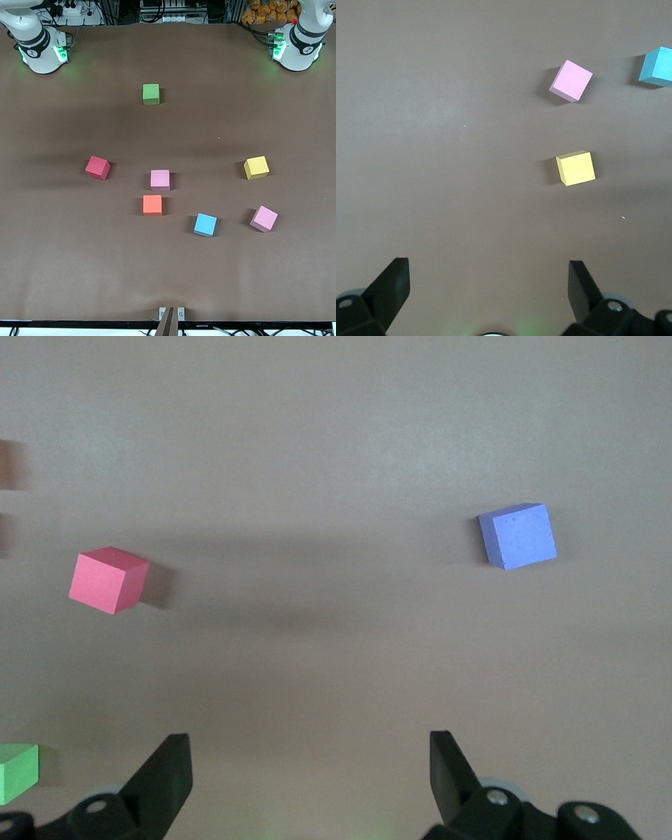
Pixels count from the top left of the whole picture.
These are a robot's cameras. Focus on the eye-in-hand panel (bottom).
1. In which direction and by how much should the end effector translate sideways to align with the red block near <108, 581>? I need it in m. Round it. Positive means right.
-0.26
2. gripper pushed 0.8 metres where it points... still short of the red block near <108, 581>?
nope
